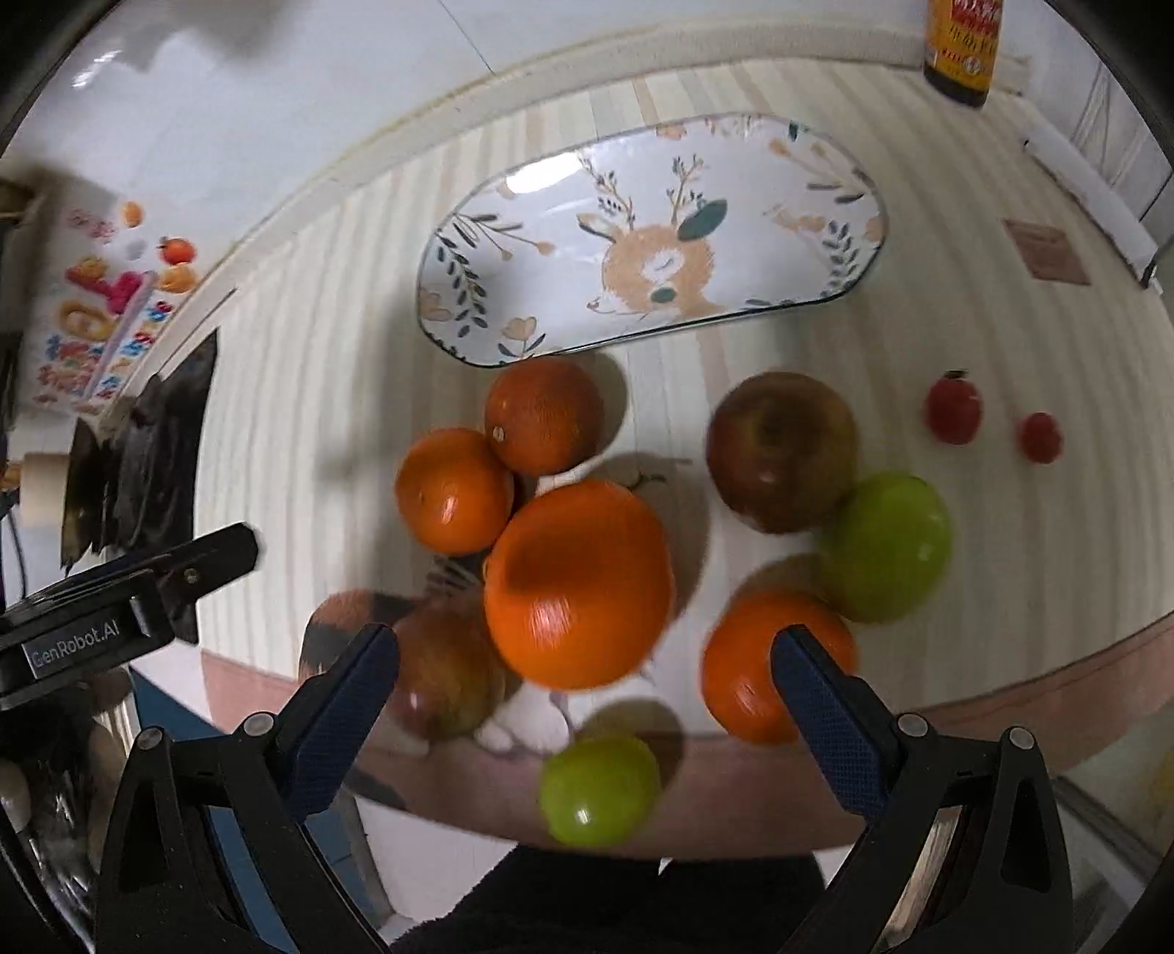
Q1. If someone pokes the left side of the reddish apple @ (447, 678) from the camera's perspective, does it slide closer or farther with respect to the dark red apple @ (781, 452)?
[A] closer [B] farther
A1. [A]

Q2. A slot cut to match the width of the empty oval deer plate @ (652, 235) is used for the small green apple @ (599, 789). Is the slot too wide or too narrow for it?
[A] too wide [B] too narrow
A2. [A]

Q3. If someone assumed the small green apple @ (599, 789) was exactly as large as the empty oval deer plate @ (652, 235), would they overestimate or underestimate the size of the small green apple @ (599, 789)?
[A] underestimate [B] overestimate
A3. [B]

Q4. In a left-to-right mirrored copy of this picture, which half holds the dark red apple @ (781, 452): left or right?
[A] right [B] left
A4. [B]

